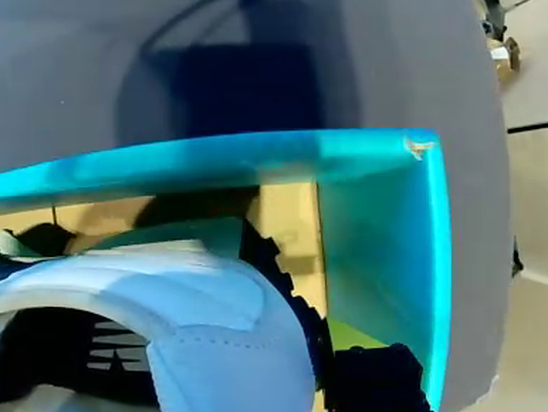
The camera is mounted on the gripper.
Query: What is the distance between the point at (x=423, y=208) and the point at (x=308, y=4), measured point to point? Use cm.
Result: 22.0 cm
Query: What depth does the camera see the point at (x=122, y=41) at? Use cm.
Result: 20.1 cm
Query: Is the point at (x=423, y=208) more than 4 cm from where the picture was taken? Write 1 for yes and 0 for no.
Result: 1
Query: What's the 3D distance the point at (x=508, y=408) to the point at (x=156, y=88)? Use cm.
Result: 161.4 cm
Query: camera to the point at (x=328, y=311) distance pls
Use cm.
Result: 22.5 cm
Query: Let me know the depth of the point at (x=508, y=408). Use cm.
Result: 79.2 cm
